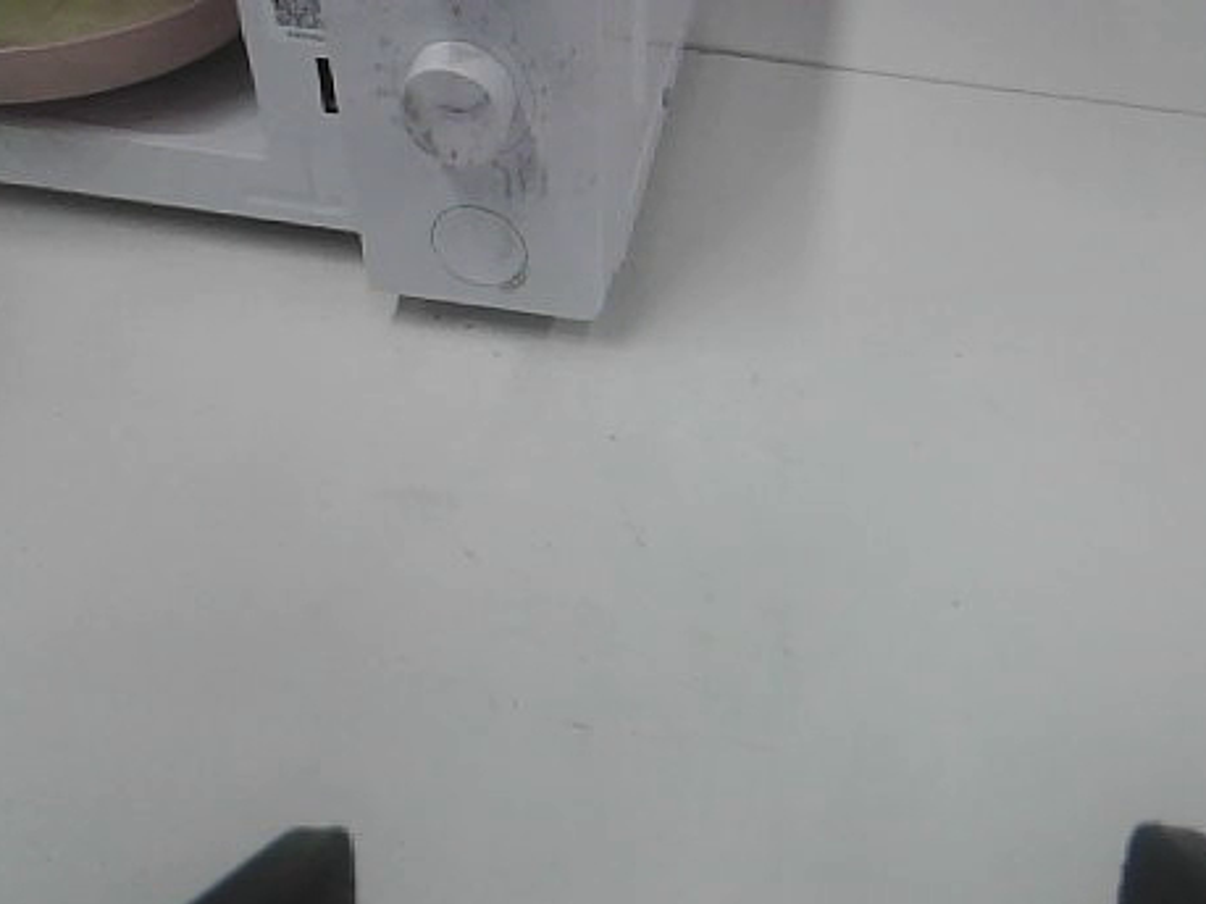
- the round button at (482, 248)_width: 36 mm.
